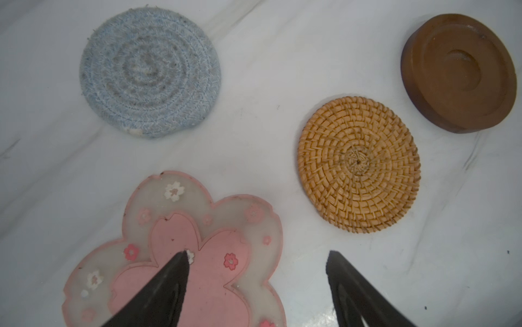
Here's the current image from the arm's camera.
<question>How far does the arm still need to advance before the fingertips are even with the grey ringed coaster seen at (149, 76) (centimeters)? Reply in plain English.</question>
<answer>Moving straight along its axis, the tool tip reaches the level of the grey ringed coaster seen at (149, 76) after 10.1 centimeters.</answer>
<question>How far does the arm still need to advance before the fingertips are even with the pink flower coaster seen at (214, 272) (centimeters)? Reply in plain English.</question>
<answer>Moving straight along its axis, the tool tip reaches the level of the pink flower coaster seen at (214, 272) after 2.2 centimeters.</answer>
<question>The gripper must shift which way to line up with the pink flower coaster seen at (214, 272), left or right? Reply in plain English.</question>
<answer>Horizontally, the pink flower coaster seen at (214, 272) is offset from the gripper to the left.</answer>
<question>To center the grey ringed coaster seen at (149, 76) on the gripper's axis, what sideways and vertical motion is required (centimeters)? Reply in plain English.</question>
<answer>To line the gripper up with the grey ringed coaster seen at (149, 76) in its own frame, it should move 9.0 centimeters left and 7.6 centimeters up.</answer>
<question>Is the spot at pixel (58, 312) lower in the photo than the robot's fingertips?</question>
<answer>Yes.</answer>
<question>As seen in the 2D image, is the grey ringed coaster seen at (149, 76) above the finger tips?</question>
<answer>Yes.</answer>
